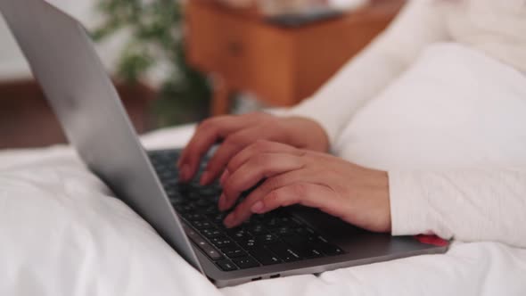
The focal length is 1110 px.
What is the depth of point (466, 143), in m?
1.027
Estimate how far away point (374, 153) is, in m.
1.074
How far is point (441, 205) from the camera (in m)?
0.940
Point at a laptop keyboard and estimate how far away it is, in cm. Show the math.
Location: (244, 237)
Opposite edges: (148, 153), (342, 253)
Apparent size = √((342 − 148)² + (253 − 153)²) = 218 px
Actual size ≈ 18.5 cm
Distance = focal length × actual size ÷ apparent size = 1110 × 18.5 ÷ 218 = 94.2 cm
